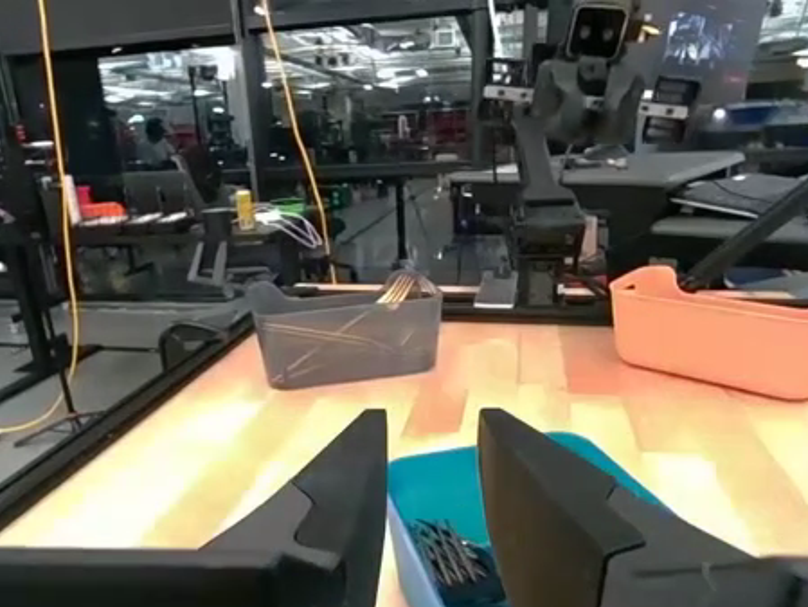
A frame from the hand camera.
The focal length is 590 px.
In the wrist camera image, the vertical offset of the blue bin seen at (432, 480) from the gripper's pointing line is 139 mm down.
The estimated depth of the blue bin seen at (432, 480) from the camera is 334 mm.
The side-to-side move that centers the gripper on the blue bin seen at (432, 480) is 22 mm right.
